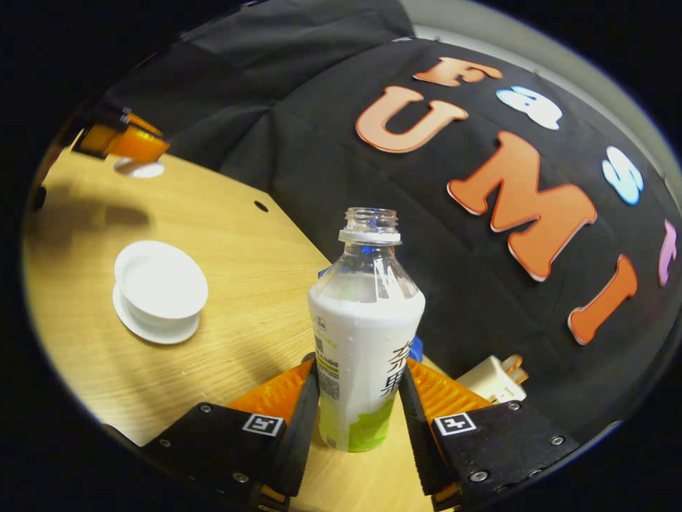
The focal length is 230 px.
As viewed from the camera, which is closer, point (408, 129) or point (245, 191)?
point (408, 129)

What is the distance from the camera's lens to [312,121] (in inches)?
23.02

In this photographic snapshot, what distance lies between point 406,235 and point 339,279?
41.7 centimetres

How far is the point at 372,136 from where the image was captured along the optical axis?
0.520 metres

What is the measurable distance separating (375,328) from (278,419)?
6.0 centimetres

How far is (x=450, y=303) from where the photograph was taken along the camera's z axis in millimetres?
434

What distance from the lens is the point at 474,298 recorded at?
40.8 cm

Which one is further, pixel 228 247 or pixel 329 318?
pixel 228 247

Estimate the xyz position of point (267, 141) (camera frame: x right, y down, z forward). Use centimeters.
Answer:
(-23.7, -41.0, 60.2)

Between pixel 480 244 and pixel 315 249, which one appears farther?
pixel 315 249

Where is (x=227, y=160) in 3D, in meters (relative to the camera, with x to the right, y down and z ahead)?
(-0.386, -0.365, 0.629)

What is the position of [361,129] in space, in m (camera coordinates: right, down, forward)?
(0.052, -0.397, 0.535)

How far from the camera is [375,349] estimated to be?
88 millimetres

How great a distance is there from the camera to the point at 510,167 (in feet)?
1.182

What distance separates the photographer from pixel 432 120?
1.469ft

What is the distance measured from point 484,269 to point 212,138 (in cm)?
92.1

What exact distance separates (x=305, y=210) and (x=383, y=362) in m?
0.586

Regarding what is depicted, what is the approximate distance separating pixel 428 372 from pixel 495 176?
0.481 metres

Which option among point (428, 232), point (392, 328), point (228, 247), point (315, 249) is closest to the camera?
point (392, 328)

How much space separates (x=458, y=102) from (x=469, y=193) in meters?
0.328

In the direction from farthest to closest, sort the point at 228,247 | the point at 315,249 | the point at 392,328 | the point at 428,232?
the point at 315,249 > the point at 428,232 > the point at 228,247 > the point at 392,328

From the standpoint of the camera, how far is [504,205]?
37.2 centimetres

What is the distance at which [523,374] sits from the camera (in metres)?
0.273
